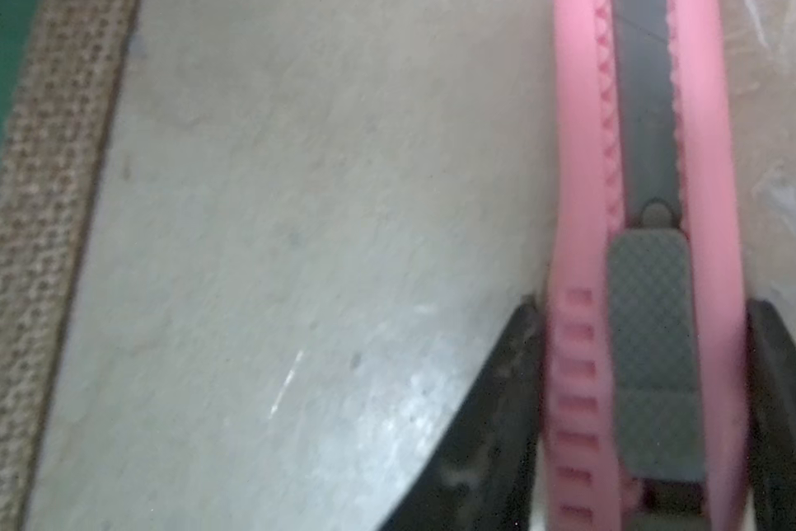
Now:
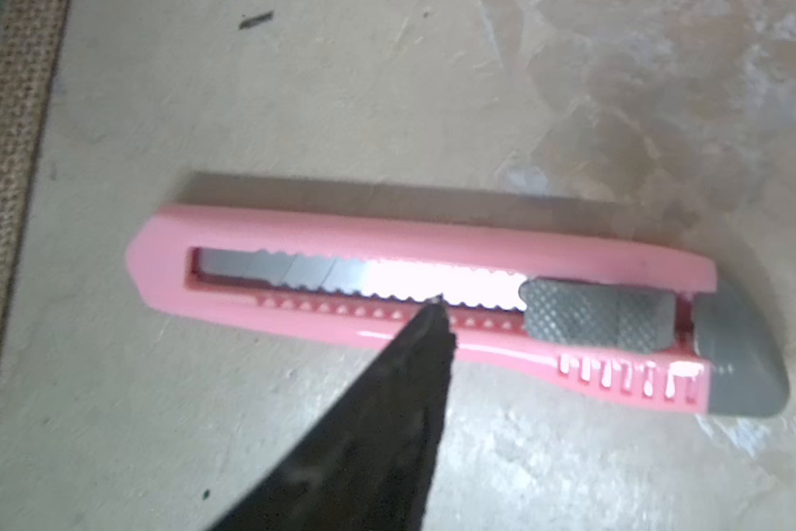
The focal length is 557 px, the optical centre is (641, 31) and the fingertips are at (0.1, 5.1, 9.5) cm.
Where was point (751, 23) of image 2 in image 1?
out of view
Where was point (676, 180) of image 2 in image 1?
out of view
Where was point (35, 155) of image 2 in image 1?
[104, 144]
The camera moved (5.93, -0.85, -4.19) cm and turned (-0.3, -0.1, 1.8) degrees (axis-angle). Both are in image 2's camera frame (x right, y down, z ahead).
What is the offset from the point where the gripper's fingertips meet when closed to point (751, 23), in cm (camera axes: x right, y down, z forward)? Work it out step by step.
In image 1: out of view, so can't triangulate
Estimated depth ≈ 14.7 cm
Right of the camera = (x - centre x) · depth / focal length = (751 - 641) · 14.7 / 557 = 2.9 cm
Down from the camera = (y - centre y) · depth / focal length = (23 - 31) · 14.7 / 557 = -0.2 cm
Offset = (right, down, depth) - fingertips = (2.9, -0.2, 14.7) - (0.1, 5.1, 9.5) = (2.8, -5.3, 5.2) cm
Between the fingers? no
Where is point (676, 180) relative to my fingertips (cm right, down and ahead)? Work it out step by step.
In image 1: out of view, so can't triangulate
Estimated depth ≈ 14.4 cm
Right of the camera ≈ 0.9 cm
Down from the camera ≈ 3.6 cm
Offset = (right, down, depth) - fingertips = (0.9, 3.6, 14.4) - (0.1, 5.1, 9.5) = (0.8, -1.5, 4.9) cm
Between the fingers? no
